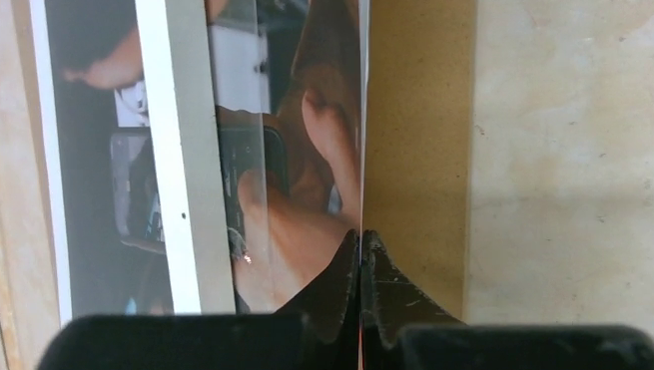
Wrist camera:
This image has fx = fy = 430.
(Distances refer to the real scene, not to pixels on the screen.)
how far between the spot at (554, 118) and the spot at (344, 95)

3 inches

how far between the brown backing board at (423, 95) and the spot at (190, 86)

4 inches

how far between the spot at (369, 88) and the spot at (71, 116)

8 inches

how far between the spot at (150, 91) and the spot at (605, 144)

7 inches

